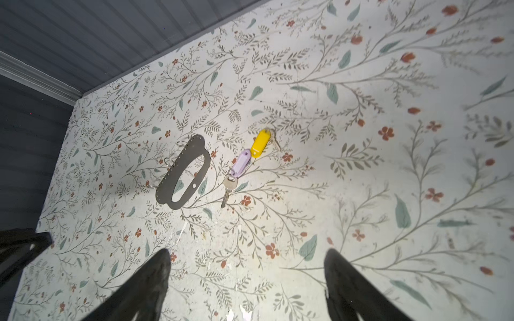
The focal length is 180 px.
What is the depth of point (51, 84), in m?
0.64
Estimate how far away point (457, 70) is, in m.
0.22
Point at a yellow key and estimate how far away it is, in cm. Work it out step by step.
Position in the image: (265, 134)
Endpoints: (253, 156), (267, 129)
Apparent size = sqrt((267 - 253)^2 + (156 - 129)^2) = 30 px
Actual size: about 4.8 cm
Depth = focal length * actual size / apparent size = 180 * 4.8 / 30 = 28.8 cm
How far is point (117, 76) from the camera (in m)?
0.59
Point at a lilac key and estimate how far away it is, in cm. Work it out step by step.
Position in the image: (240, 165)
Endpoints: (233, 176), (250, 150)
Apparent size = sqrt((250 - 233)^2 + (176 - 150)^2) = 31 px
Actual size: about 5.0 cm
Depth = focal length * actual size / apparent size = 180 * 5.0 / 31 = 29.0 cm
